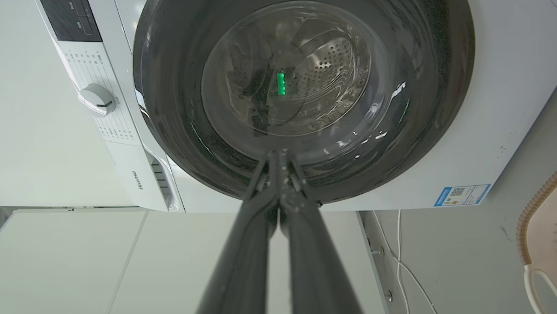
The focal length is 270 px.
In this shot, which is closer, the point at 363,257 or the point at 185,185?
the point at 185,185

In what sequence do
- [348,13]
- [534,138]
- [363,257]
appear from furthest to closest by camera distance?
1. [363,257]
2. [534,138]
3. [348,13]

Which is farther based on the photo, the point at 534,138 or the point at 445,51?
the point at 534,138

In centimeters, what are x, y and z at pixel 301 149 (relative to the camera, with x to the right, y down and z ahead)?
(4.4, -1.6, 53.6)

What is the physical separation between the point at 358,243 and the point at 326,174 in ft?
3.55

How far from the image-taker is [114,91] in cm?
45.3

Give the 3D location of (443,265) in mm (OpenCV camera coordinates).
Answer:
(533, 349, 874)

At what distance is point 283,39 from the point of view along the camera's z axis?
39.0 centimetres

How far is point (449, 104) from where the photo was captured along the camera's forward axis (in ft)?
1.35

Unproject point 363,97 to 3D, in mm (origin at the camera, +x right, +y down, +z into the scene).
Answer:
(146, -104, 459)

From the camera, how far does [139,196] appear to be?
60.2 cm

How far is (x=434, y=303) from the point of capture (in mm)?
932

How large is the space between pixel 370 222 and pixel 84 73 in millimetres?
1454

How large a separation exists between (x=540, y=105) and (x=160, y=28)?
2.201ft

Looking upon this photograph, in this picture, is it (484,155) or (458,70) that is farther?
(484,155)

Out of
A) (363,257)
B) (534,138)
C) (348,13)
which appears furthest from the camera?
(363,257)

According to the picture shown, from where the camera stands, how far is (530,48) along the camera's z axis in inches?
16.20

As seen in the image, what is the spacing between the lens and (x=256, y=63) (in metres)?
0.42

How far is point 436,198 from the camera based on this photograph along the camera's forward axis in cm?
63.0

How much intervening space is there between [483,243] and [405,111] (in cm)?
51.3

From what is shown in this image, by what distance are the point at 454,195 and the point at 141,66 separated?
69.4 centimetres

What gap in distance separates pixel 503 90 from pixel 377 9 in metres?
0.31

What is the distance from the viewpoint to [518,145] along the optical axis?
1.810ft
